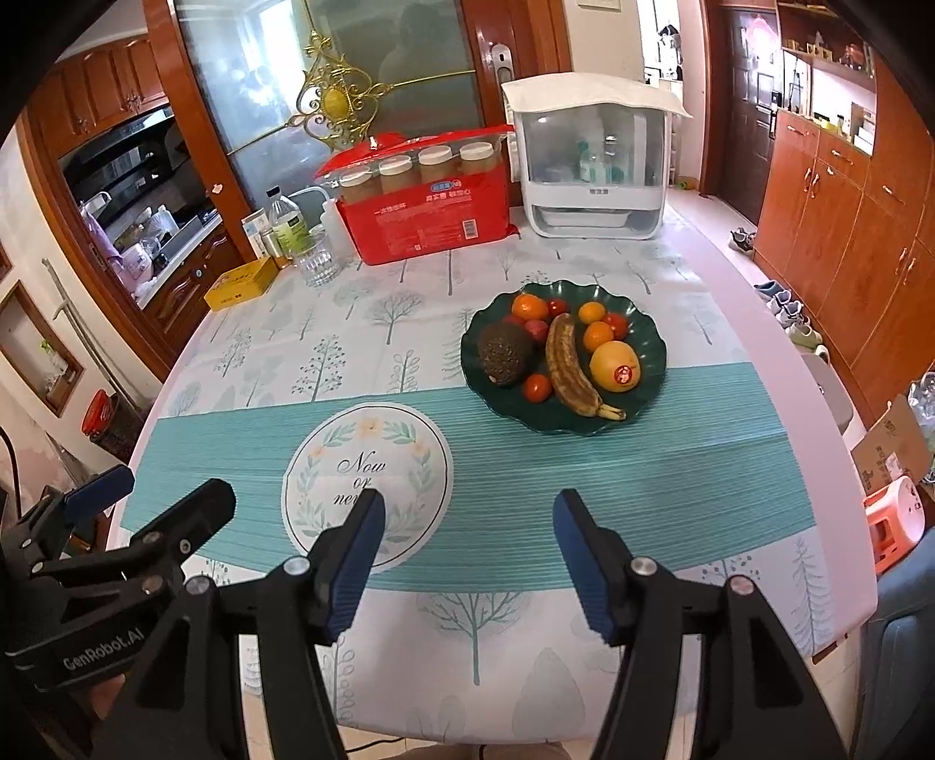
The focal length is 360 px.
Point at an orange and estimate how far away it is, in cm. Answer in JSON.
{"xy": [527, 307], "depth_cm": 42.4}
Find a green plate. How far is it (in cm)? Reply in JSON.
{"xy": [550, 415], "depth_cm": 35.4}
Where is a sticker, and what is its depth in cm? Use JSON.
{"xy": [391, 449], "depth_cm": 38.1}
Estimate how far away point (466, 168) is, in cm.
48.9
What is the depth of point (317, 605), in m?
0.071
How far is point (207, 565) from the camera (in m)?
0.317
